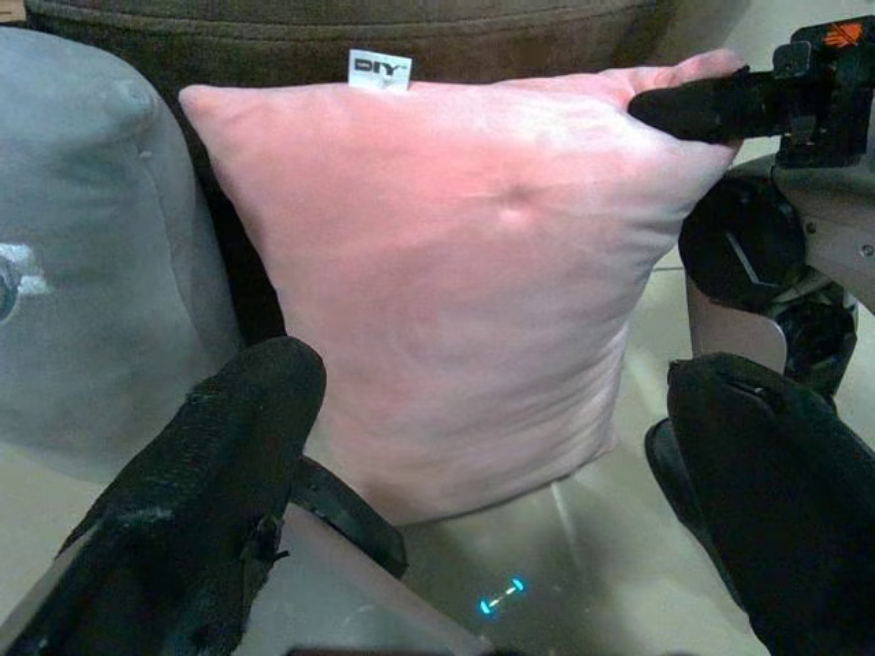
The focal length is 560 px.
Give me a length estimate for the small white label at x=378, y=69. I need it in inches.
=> About 1.2 inches.
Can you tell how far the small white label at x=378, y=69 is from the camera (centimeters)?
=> About 27.8 centimeters.
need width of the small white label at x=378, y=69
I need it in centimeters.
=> About 1.7 centimeters.
